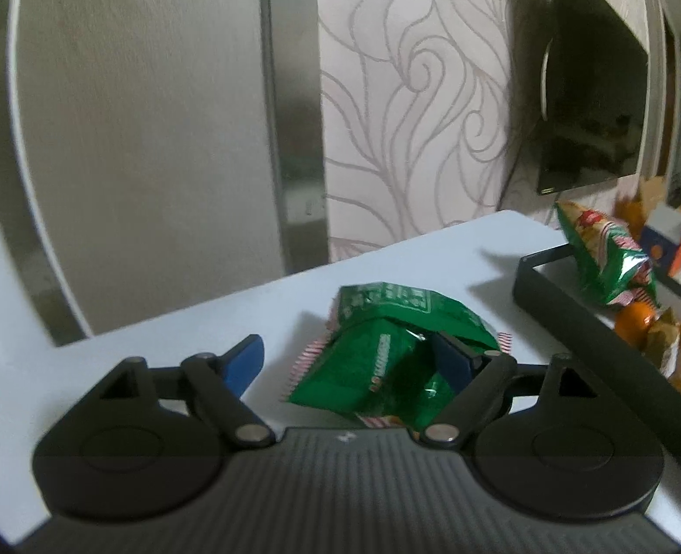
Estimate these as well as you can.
[request] Identify the one closer to the camera: the green snack bag at (387,355) or point (527,75).
(a) point (527,75)
(b) the green snack bag at (387,355)
[reply] (b)
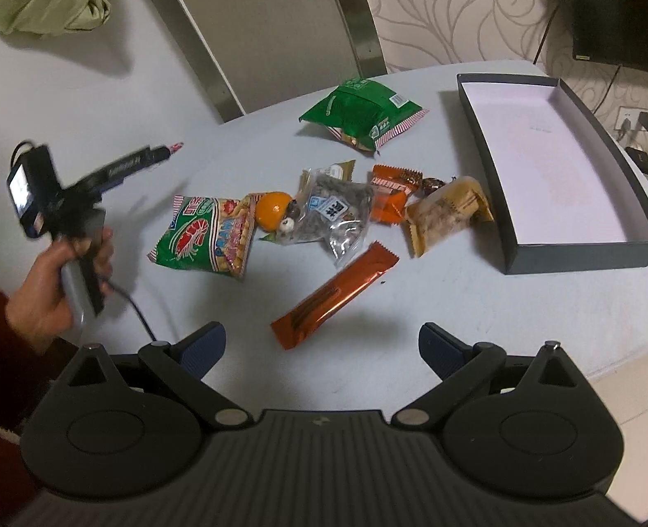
[request] Identify the one closer to the camera: the long orange foil bar at (335,295) or point (131,111).
(a) point (131,111)
(b) the long orange foil bar at (335,295)
[reply] (b)
